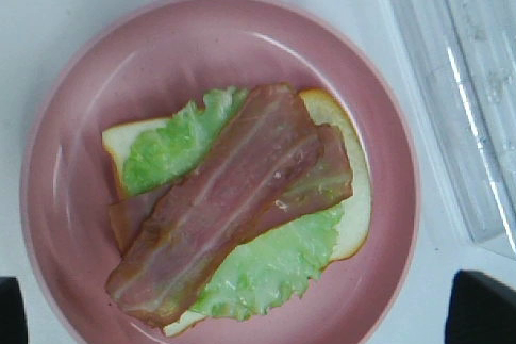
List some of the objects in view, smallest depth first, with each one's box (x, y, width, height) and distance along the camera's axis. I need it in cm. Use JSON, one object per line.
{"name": "green lettuce leaf", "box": [123, 87, 125, 108], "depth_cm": 26.1}
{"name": "bacon slice", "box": [106, 84, 216, 243], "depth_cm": 26.5}
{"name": "green lettuce leaf", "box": [190, 203, 153, 117], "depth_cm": 27.4}
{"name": "bacon slice", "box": [109, 125, 243, 127], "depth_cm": 27.5}
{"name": "bread slice", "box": [102, 88, 270, 249], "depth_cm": 28.9}

